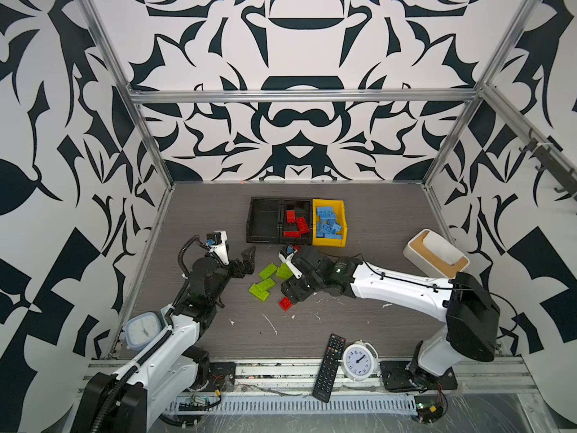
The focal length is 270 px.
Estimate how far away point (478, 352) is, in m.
0.453
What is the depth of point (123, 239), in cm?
95.2
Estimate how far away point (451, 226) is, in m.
1.142
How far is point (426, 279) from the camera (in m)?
0.500
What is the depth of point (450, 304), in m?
0.445
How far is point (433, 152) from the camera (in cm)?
117.2
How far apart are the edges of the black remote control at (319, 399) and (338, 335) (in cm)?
17.1
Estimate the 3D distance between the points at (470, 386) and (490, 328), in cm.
42.5
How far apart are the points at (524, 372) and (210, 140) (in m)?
1.283
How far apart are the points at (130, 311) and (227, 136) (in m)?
0.718
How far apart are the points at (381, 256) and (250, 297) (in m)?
0.497
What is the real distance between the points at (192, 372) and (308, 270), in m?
0.351
